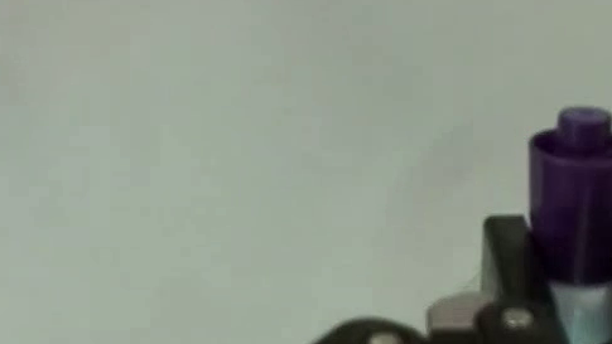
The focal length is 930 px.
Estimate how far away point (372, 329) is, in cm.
12.3
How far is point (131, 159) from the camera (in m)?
0.37
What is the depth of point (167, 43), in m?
0.38
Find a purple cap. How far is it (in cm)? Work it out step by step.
Position in the image: (579, 155)
Opposite edges: (584, 107), (584, 284)
Apparent size = 284 - 107 = 177 px
Real size ≈ 3.1 cm
Distance = focal length * real size / apparent size = 930 * 3.1 / 177 = 16.3 cm
